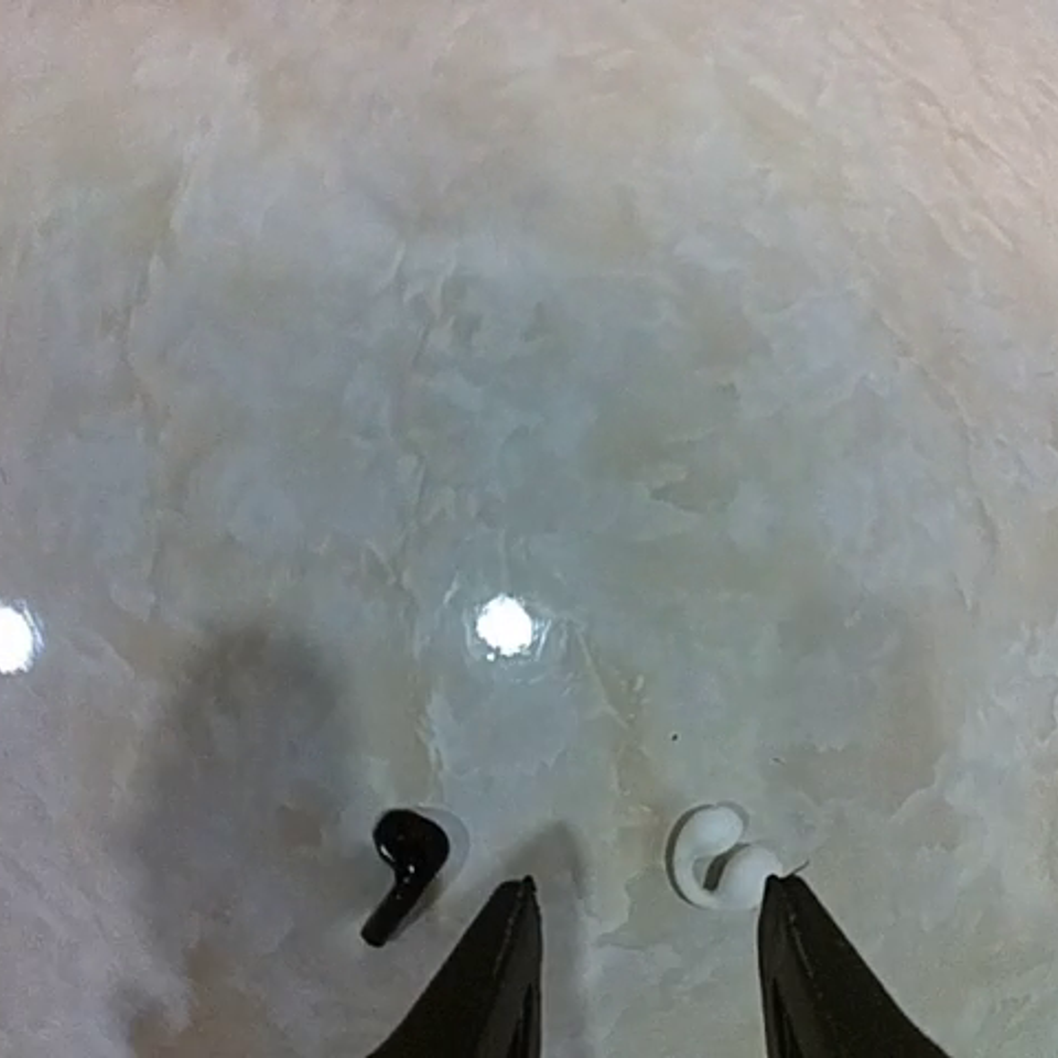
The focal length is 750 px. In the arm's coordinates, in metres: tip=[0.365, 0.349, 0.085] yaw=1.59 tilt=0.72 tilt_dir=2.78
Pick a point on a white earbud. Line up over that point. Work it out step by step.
White earbud: pixel (713, 827)
Spot straight below the gripper: (548, 828)
Offset right in the image: about 0.040 m
Offset up in the image: about -0.003 m
Image right, in the arm's axes = (cos(yaw), sin(yaw)) = (cos(1.59), sin(1.59)) = (-0.019, 1.000)
Image up, in the arm's axes = (-sin(yaw), cos(yaw)) = (-1.000, -0.019)
Move = offset right * image right + offset up * image up = 0.040 * (-0.019, 1.000) + (-0.003) * (-1.000, -0.019) = (0.002, 0.040) m
Goal = tip + move = (0.365, 0.349) + (0.002, 0.040) = (0.367, 0.389) m
Distance to move = sqrt(0.002^2 + 0.040^2) = 0.040 m
Already lined up (within 0.02 m)? 0.040 >= 0.02, so no
